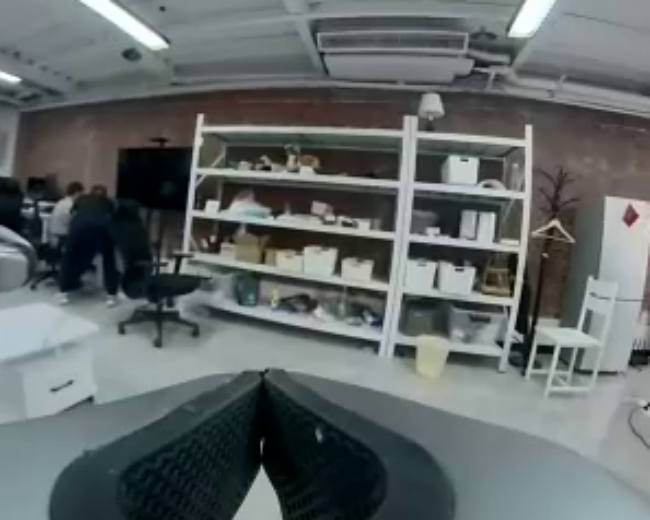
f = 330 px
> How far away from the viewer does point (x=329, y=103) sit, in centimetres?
about 326 cm
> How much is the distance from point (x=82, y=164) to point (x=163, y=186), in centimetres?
about 190 cm
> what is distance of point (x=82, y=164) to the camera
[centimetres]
about 389 cm
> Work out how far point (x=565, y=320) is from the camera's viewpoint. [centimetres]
about 296 cm
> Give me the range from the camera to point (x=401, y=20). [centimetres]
about 239 cm
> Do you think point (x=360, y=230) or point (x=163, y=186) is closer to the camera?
point (x=360, y=230)
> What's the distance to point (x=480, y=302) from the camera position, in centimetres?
about 274 cm
